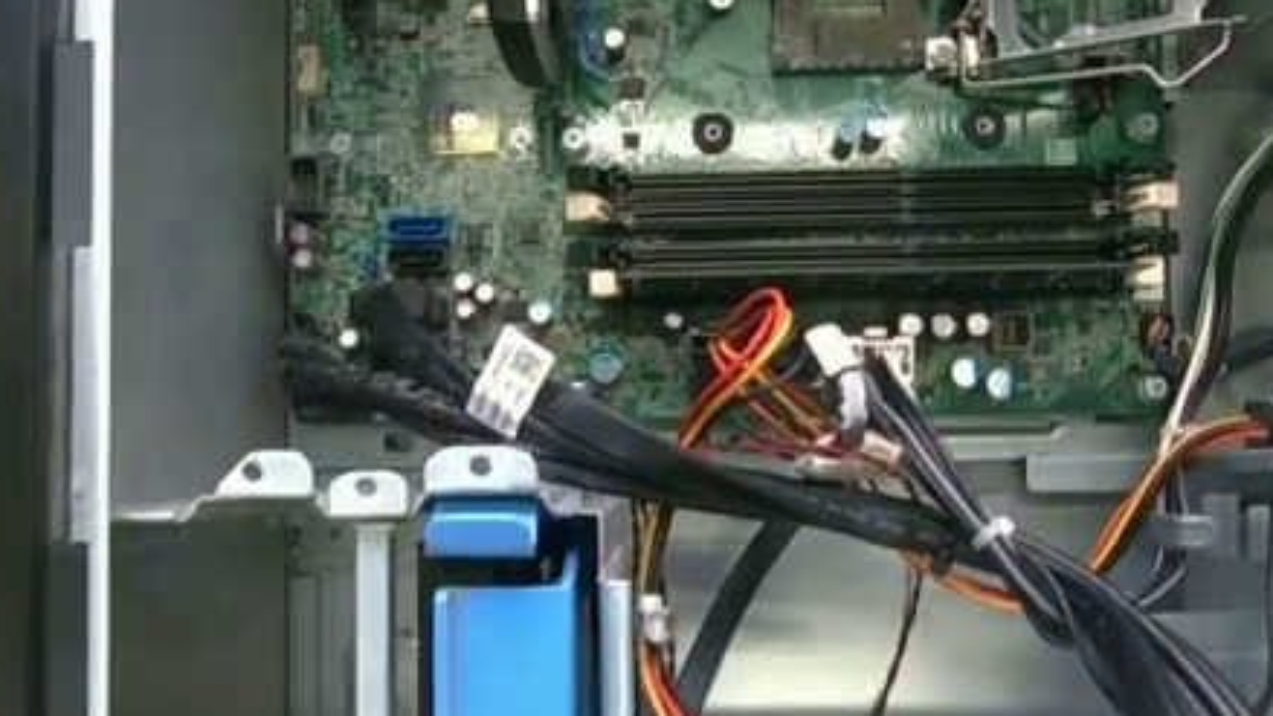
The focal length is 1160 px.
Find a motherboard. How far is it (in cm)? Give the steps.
Position in the image: (697, 7)
Opposite edges: (294, 66), (1167, 66)
Span in the image = 1167 - 294 = 873 px
True span ≈ 23.7 cm
Depth = focal length * true span / span in the image = 1160 * 23.7 / 873 = 31.5 cm
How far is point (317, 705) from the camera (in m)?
0.332
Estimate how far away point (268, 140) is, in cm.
30.9
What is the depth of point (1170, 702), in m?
0.217
